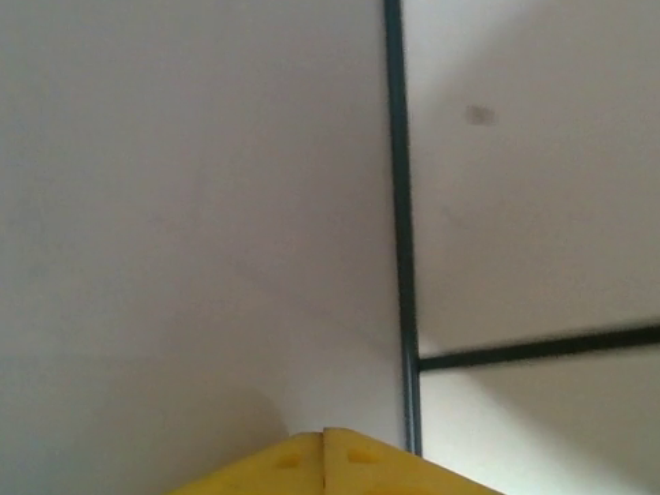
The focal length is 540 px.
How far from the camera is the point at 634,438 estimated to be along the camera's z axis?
83 mm

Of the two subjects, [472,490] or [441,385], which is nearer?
[472,490]

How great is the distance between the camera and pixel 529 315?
9.4 centimetres

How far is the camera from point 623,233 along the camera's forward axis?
80mm

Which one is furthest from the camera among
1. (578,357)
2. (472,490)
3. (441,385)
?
(441,385)

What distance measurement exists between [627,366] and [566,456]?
0.069 ft

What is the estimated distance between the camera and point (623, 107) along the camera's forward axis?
0.254 feet

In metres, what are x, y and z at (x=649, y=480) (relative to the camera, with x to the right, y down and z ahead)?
(0.049, 0.036, 0.082)

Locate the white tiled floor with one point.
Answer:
[149,173]

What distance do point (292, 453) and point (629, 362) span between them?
53 millimetres

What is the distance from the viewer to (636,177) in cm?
7.8

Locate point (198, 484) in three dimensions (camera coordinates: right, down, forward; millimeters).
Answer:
(-18, 32, 71)

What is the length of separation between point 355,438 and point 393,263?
0.128 feet

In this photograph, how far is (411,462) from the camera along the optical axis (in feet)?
0.25

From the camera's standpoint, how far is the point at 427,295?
11.1cm

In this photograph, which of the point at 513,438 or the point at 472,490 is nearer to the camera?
the point at 472,490

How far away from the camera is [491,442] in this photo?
4.10 inches
